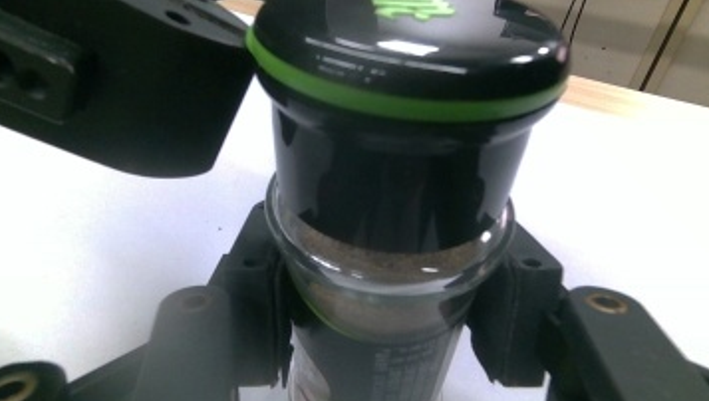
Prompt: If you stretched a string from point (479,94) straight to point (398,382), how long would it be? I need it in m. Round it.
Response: 0.05 m or so.

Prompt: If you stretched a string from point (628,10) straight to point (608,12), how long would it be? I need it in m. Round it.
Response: 0.04 m or so.

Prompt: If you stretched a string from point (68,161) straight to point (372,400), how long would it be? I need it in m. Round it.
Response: 0.21 m or so.

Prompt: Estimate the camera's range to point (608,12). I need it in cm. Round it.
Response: 115 cm or so.

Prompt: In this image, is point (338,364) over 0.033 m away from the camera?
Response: yes

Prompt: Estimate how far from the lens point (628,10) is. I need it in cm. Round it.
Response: Its depth is about 113 cm.

